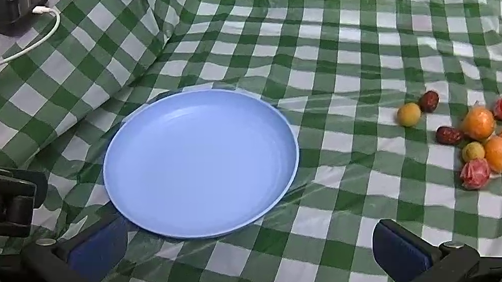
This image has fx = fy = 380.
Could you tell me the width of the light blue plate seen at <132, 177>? About 0.200m, judging by the image.
